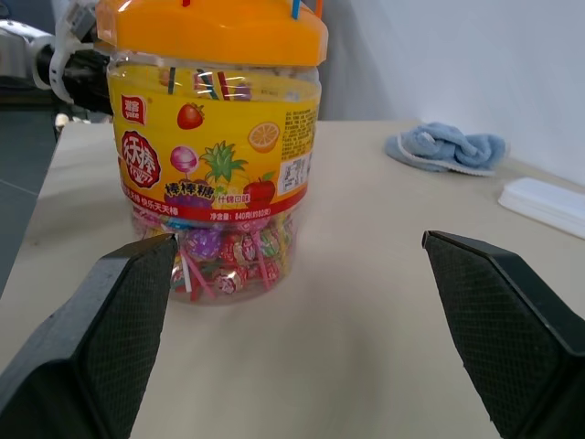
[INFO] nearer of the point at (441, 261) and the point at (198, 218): the point at (441, 261)
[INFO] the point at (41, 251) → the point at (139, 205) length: 14 cm
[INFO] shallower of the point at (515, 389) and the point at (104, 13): the point at (515, 389)
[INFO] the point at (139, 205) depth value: 24 cm
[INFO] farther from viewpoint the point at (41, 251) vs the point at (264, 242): the point at (41, 251)
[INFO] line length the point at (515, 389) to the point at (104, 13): 24 cm
